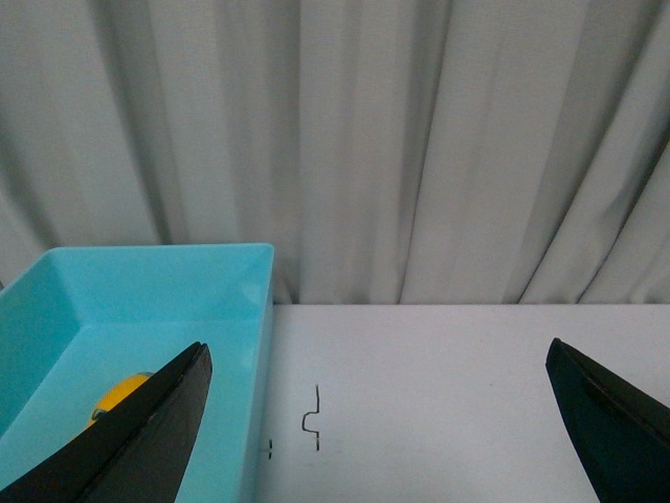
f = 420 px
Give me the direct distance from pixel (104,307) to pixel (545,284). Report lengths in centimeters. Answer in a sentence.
The Euclidean distance from pixel (104,307) to pixel (545,284) measures 52.9 cm.
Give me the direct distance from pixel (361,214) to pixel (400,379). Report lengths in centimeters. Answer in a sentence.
The Euclidean distance from pixel (361,214) to pixel (400,379) measures 17.9 cm.
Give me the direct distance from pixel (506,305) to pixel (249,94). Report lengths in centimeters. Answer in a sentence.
The Euclidean distance from pixel (506,305) to pixel (249,94) measures 39.6 cm.
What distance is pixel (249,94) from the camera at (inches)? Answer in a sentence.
Pixel (249,94) appears at a camera distance of 15.4 in.
